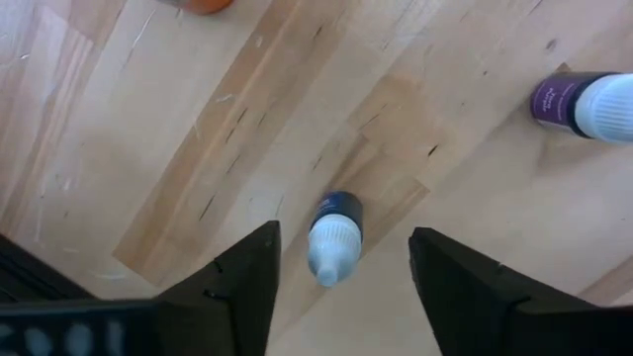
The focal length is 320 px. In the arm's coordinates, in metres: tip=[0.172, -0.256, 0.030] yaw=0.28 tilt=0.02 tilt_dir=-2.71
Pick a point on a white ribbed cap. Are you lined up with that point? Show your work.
White ribbed cap: at (605, 100)
Where the gripper would land: (348, 236)
Error right in the picture: about 0.063 m
Error up in the picture: about 0.046 m
Picture right, in the arm's axes = (cos(yaw), sin(yaw)) = (cos(0.28), sin(0.28)) = (0.961, 0.276)
Picture up, in the arm's axes = (-sin(yaw), cos(yaw)) = (-0.276, 0.961)
Move = error right * picture right + error up * picture up = 0.063 * (0.961, 0.276) + 0.046 * (-0.276, 0.961) = (0.048, 0.062) m
New position = tip + move = (0.172, -0.256) + (0.048, 0.062) = (0.220, -0.194) m
Distance to move = sqrt(0.048^2 + 0.062^2) = 0.078 m
Lined up (within 0.02 m)? 0.078 >= 0.02, so no
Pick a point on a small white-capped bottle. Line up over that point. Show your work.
Small white-capped bottle: at (581, 103)
Where the gripper would land: (348, 236)
Error right in the picture: about 0.062 m
Error up in the picture: about 0.045 m
Picture right, in the arm's axes = (cos(yaw), sin(yaw)) = (cos(0.28), sin(0.28)) = (0.961, 0.276)
Picture up, in the arm's axes = (-sin(yaw), cos(yaw)) = (-0.276, 0.961)
Move = error right * picture right + error up * picture up = 0.062 * (0.961, 0.276) + 0.045 * (-0.276, 0.961) = (0.047, 0.060) m
New position = tip + move = (0.172, -0.256) + (0.047, 0.060) = (0.219, -0.196) m
Distance to move = sqrt(0.047^2 + 0.060^2) = 0.076 m
Lined up before moving (within 0.02 m)? 0.076 >= 0.02, so no
